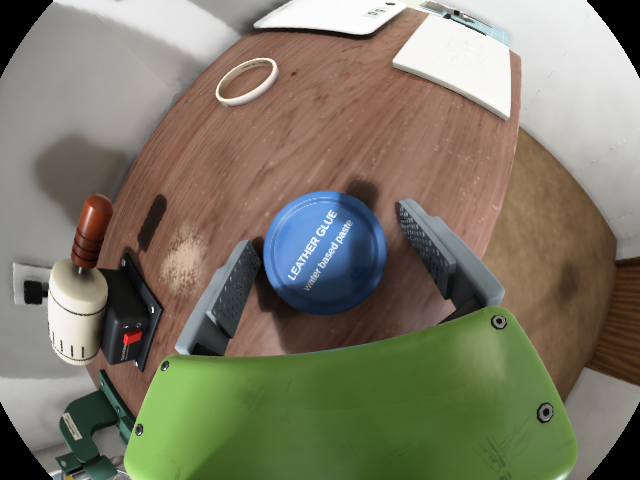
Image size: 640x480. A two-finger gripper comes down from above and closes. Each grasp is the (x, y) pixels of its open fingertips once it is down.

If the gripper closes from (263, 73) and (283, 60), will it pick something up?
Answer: Yes

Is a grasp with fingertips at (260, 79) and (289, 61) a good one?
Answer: Yes

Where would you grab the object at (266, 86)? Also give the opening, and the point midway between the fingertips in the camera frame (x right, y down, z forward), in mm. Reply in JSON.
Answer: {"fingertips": [[217, 102], [279, 65]], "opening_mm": 90, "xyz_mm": [-90, -196, 209]}

